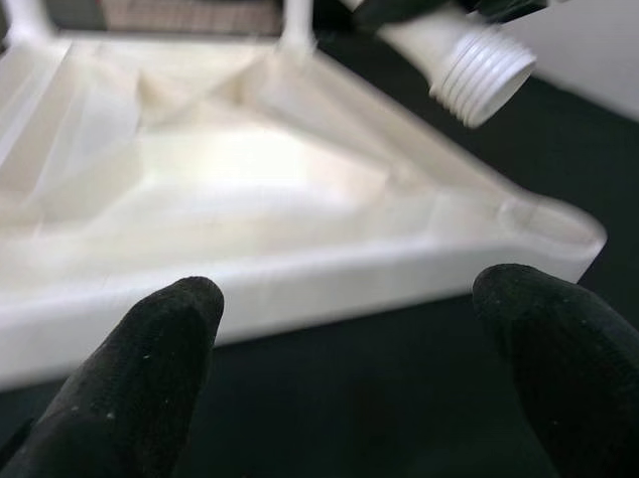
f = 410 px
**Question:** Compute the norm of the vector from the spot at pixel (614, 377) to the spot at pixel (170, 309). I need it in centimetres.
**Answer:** ~7 centimeters

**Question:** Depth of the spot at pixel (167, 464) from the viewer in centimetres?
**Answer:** ~6 centimeters

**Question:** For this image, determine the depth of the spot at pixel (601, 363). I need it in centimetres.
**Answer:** ~6 centimeters

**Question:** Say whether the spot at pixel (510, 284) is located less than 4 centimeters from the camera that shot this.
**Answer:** No

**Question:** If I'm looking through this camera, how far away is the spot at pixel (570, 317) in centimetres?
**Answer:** ~7 centimeters

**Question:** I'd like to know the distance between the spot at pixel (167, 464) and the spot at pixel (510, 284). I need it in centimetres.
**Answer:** ~7 centimeters

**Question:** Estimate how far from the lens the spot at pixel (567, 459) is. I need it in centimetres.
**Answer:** ~7 centimeters

